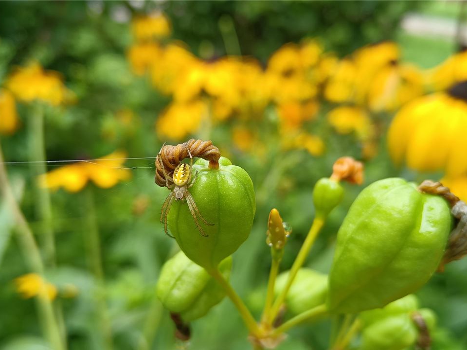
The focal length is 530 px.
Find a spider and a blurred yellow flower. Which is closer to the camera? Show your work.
Spider: at (180, 191), depth ≈ 9.7 cm
Blurred yellow flower: at (87, 172), depth ≈ 30.1 cm
Compare the depths: 9.7 < 30.1
Closer: spider
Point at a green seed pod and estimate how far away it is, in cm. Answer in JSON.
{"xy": [387, 246], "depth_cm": 10.4}
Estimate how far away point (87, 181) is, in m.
0.302
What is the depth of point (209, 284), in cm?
12.2
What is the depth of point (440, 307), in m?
0.342
